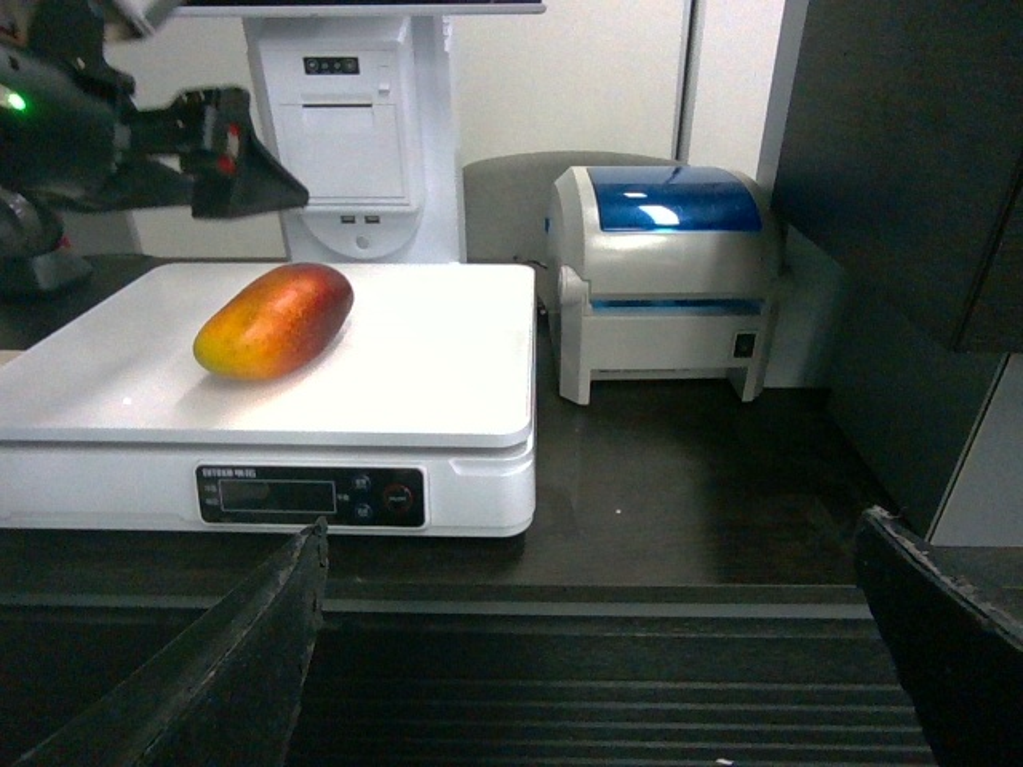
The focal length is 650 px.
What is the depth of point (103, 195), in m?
0.311
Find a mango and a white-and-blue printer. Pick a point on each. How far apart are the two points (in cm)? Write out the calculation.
Mango: at (275, 320), depth ≈ 38.5 cm
White-and-blue printer: at (664, 272), depth ≈ 48.8 cm
Difference across the image ≈ 25.9 cm
Depth difference = 48.8 - 38.5 = 10.3 cm
Distance = sqrt(difference across the image^2 + depth difference^2) = sqrt(25.9^2 + 10.3^2) = 27.9 cm
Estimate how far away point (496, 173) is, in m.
1.039
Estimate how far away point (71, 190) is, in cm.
28.5
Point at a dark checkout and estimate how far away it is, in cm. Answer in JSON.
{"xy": [688, 481], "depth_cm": 46.6}
